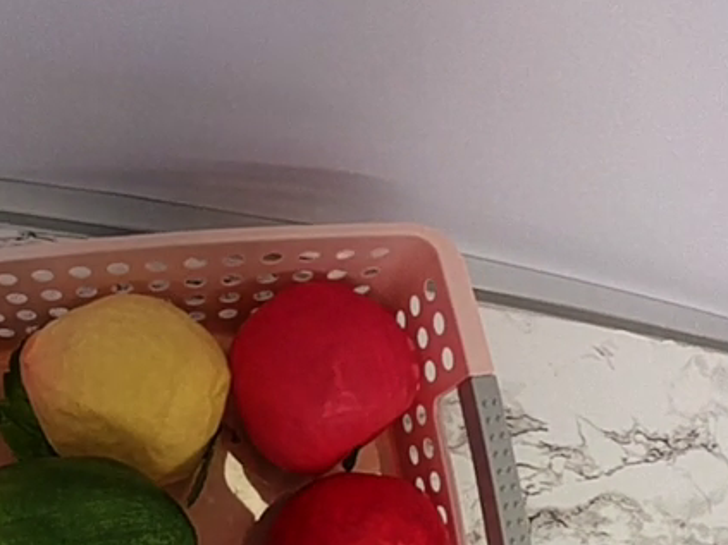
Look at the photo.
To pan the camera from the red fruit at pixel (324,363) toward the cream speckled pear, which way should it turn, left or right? Left.
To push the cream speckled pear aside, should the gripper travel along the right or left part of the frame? Left.
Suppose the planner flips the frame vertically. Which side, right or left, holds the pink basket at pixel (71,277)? Left.
